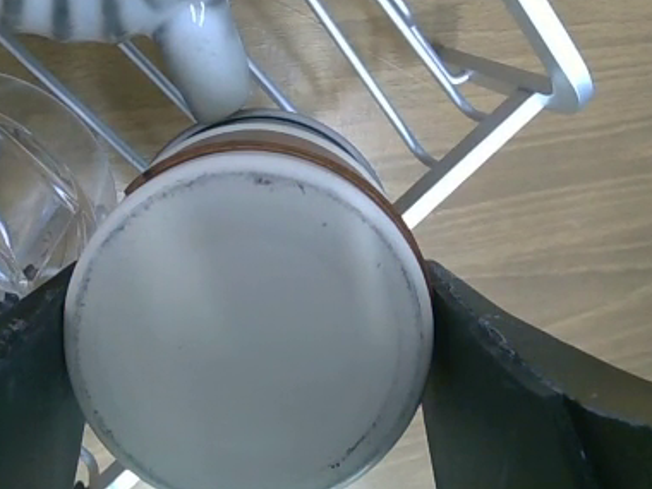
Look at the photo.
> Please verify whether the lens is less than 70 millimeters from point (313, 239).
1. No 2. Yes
1
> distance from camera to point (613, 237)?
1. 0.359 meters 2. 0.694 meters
1
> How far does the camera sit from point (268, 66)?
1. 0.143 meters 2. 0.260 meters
2
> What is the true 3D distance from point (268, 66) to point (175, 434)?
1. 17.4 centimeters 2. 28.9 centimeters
1
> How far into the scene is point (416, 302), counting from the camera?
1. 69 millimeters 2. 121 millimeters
2
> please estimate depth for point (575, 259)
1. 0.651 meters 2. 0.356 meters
2
